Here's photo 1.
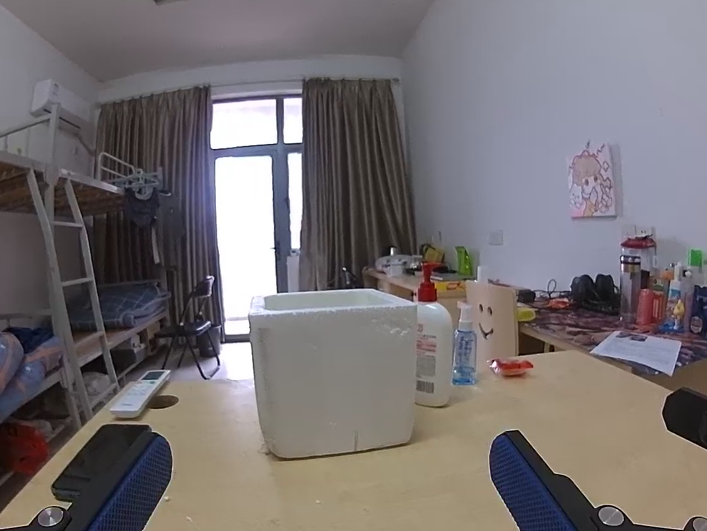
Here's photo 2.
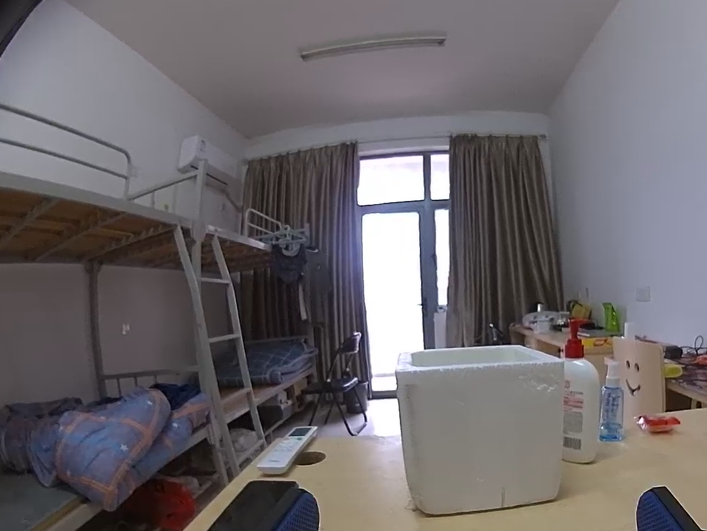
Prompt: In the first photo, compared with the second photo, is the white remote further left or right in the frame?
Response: left

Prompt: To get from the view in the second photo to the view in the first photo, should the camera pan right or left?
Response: right

